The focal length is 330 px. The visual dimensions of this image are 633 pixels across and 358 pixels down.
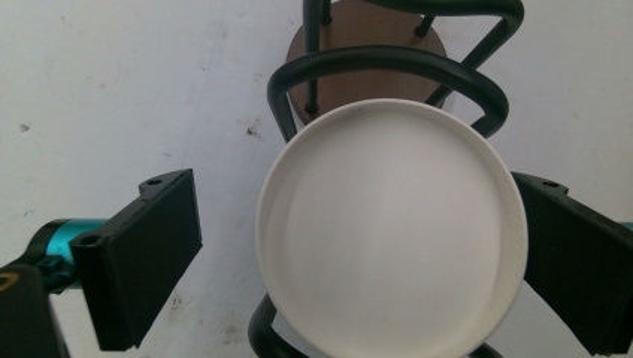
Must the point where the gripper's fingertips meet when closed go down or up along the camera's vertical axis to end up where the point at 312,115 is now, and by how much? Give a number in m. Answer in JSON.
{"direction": "up", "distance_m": 0.048}

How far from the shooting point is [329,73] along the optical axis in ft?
0.284

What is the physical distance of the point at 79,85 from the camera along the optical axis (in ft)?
0.731

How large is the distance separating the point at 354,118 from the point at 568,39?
245 millimetres

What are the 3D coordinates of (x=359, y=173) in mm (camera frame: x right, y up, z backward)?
(9, 1, -73)

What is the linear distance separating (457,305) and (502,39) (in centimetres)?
8.9

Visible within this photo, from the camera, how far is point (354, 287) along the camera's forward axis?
0.229 ft

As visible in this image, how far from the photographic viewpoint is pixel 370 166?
0.238 feet

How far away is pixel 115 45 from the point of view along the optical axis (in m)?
0.227

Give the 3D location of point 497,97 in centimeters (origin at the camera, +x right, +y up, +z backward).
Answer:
(4.7, 2.1, -8.4)

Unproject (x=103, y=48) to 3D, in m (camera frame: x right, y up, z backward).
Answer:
(-0.151, 0.093, -0.227)

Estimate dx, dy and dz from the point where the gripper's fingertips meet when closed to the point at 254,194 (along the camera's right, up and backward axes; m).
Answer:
(-0.050, -0.003, -0.096)

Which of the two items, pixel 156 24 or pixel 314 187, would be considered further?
pixel 156 24

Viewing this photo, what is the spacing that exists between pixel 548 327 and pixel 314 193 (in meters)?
0.204

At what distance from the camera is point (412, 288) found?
0.225 feet

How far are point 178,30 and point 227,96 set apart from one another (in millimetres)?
63

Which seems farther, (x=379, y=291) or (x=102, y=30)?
(x=102, y=30)

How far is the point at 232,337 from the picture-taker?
0.641ft

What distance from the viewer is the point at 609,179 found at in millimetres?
209

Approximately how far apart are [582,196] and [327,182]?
21.7 centimetres

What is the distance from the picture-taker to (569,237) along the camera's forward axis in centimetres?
7.3

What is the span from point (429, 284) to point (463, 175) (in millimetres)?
24

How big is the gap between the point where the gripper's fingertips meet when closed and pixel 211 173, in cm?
12.6

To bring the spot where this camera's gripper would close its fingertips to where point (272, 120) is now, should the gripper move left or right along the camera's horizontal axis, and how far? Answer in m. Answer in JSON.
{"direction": "left", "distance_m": 0.039}

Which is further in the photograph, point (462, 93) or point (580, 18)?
point (580, 18)
